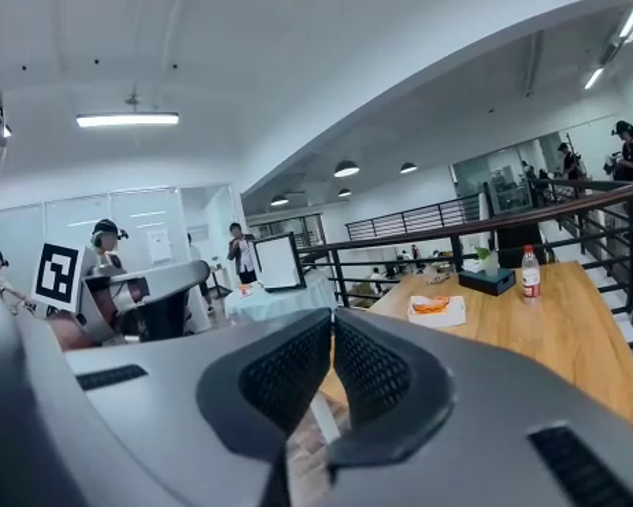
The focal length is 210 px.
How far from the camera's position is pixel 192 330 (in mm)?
3198

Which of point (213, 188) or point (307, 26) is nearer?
point (307, 26)

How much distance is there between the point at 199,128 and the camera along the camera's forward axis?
10.382 ft

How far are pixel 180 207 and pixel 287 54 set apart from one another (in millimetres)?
2898

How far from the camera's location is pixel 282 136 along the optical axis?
8.009ft

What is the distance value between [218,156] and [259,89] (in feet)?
4.85

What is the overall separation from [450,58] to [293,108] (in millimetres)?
1858

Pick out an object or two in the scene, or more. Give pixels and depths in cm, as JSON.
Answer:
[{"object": "tissue holder", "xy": [498, 277], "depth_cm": 74.0}]

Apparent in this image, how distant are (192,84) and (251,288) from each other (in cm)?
313.0

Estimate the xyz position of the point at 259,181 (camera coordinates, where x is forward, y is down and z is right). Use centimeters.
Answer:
(318.6, -114.4, -94.5)

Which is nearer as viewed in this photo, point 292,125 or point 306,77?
point 306,77

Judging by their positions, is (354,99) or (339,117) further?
(339,117)

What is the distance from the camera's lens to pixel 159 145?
283.6 centimetres

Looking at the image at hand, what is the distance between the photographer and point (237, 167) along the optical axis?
3.68 m

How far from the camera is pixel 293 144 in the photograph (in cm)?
229.0

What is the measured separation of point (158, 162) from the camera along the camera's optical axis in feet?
9.39

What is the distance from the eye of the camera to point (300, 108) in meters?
2.07

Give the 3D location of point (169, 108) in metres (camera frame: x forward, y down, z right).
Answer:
(2.596, -2.299, -2.596)
